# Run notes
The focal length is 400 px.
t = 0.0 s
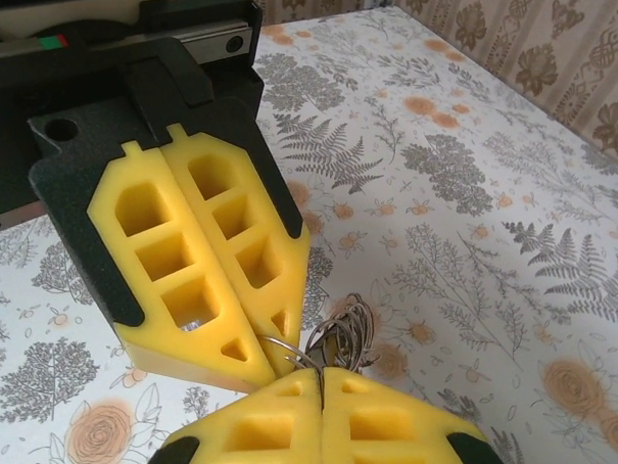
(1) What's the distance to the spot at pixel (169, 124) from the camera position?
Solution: Around 9.3 cm
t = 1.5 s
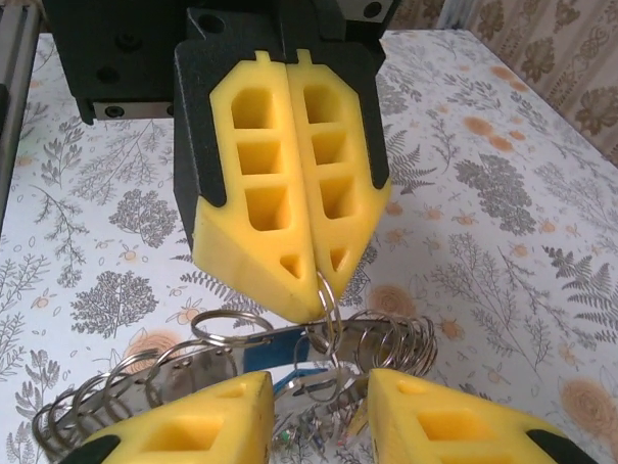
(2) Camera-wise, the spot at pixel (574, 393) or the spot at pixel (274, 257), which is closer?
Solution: The spot at pixel (274, 257)
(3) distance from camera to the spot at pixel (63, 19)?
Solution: Around 9.6 cm
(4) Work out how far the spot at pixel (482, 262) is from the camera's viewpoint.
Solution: Around 38.8 cm
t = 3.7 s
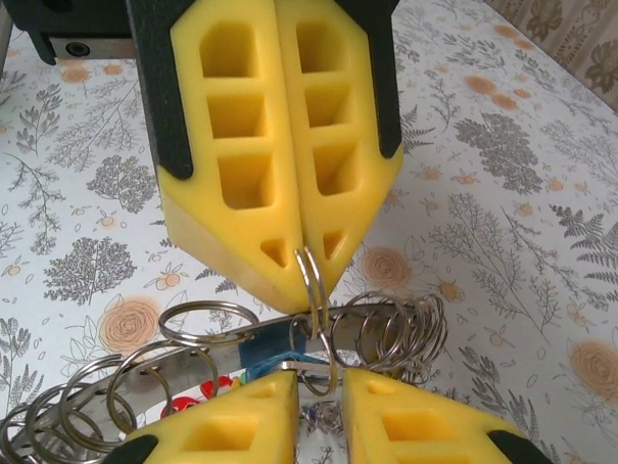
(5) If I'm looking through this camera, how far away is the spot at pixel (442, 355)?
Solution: Around 28.2 cm
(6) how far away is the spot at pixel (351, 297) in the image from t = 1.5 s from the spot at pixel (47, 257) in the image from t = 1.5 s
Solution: Around 25.8 cm
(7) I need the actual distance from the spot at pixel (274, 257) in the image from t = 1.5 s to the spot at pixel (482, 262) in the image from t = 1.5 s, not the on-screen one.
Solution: Around 34.6 cm
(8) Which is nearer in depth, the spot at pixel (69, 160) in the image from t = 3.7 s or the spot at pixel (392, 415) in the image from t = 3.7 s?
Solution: The spot at pixel (392, 415) in the image from t = 3.7 s
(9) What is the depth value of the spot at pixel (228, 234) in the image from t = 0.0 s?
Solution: Around 10.3 cm
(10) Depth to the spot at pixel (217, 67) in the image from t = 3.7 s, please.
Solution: Around 7.9 cm
